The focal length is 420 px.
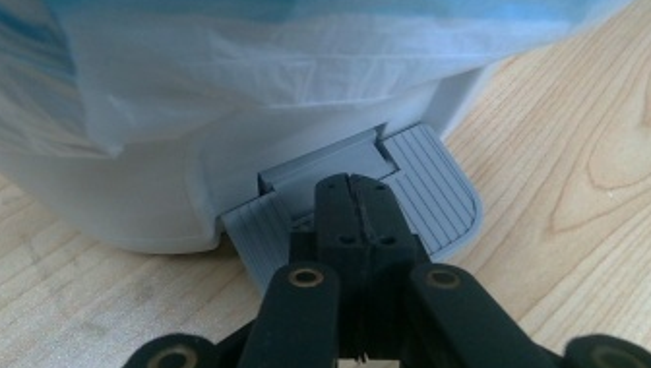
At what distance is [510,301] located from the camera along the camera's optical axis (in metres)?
0.134

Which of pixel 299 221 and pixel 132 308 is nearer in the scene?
pixel 299 221

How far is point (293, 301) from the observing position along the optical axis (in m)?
0.065

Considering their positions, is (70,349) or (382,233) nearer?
(382,233)

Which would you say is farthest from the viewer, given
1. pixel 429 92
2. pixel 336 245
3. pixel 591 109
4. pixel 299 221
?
pixel 591 109

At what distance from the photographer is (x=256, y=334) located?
5.7 cm

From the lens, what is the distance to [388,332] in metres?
0.079

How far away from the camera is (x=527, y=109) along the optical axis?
0.172m

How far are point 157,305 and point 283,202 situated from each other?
56mm

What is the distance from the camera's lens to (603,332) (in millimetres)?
132

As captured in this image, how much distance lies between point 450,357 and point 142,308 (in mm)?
97

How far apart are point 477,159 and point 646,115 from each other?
0.080 meters

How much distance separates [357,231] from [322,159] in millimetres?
30

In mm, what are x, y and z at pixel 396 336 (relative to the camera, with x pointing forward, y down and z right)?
(79, 29, 13)

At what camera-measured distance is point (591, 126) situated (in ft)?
0.562

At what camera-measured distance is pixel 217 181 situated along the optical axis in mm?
101

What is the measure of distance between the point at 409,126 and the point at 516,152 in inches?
2.49

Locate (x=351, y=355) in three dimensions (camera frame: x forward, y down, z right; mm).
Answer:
(80, 33, 5)

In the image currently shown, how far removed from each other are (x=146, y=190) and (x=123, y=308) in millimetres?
54

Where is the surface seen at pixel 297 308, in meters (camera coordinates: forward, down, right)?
(0.063, 0.019, -0.004)

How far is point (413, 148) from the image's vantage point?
0.113m

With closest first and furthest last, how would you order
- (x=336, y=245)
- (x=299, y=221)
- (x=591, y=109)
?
(x=336, y=245), (x=299, y=221), (x=591, y=109)

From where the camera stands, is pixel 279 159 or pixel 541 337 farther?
pixel 541 337
